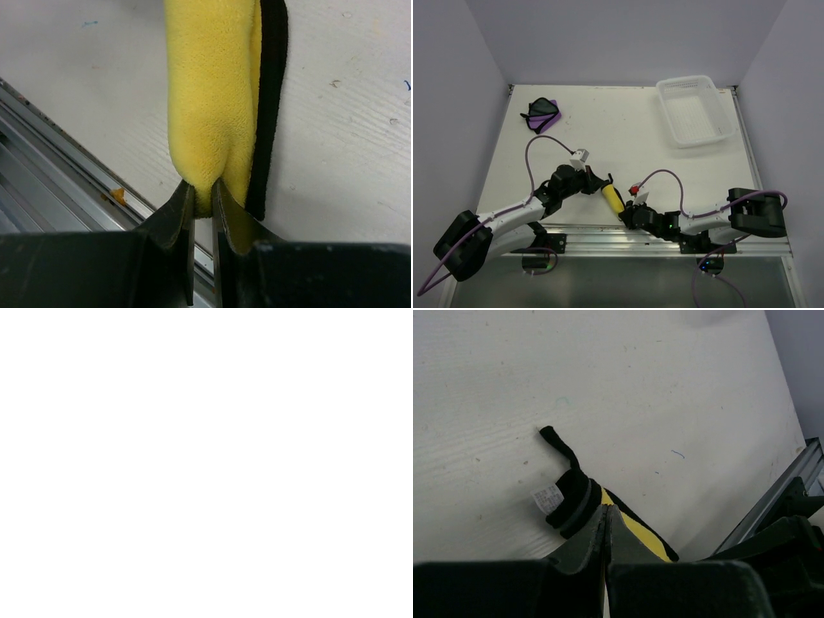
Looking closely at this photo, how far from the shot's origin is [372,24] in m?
0.135

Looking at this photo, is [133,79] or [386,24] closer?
[386,24]

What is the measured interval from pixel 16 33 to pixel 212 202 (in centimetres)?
25.9

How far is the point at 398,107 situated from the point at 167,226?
0.119 m

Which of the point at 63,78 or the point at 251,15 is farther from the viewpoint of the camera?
the point at 63,78

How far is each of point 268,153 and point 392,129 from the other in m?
0.058

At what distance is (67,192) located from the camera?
0.211 metres

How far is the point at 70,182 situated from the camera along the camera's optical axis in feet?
0.689

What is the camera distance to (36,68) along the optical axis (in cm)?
23.8

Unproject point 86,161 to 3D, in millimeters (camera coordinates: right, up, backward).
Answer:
(-88, -5, -208)

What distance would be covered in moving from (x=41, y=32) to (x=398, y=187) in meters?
0.281

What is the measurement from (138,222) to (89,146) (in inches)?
2.71

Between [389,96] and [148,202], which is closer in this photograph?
[389,96]

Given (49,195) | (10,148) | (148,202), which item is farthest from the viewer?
(10,148)

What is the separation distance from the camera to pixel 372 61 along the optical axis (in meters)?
0.134

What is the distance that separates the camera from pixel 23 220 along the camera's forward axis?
0.749 feet

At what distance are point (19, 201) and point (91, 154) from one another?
8.5 cm

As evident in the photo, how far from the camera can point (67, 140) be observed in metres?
0.218

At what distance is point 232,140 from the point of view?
5.50 inches

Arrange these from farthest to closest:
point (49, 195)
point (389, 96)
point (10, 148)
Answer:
point (10, 148) > point (49, 195) > point (389, 96)

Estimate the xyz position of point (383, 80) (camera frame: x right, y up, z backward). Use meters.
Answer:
(0.085, 0.035, -0.132)

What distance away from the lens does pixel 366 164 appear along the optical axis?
13.3 cm

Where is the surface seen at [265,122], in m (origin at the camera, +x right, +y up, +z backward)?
(0.032, 0.017, -0.151)
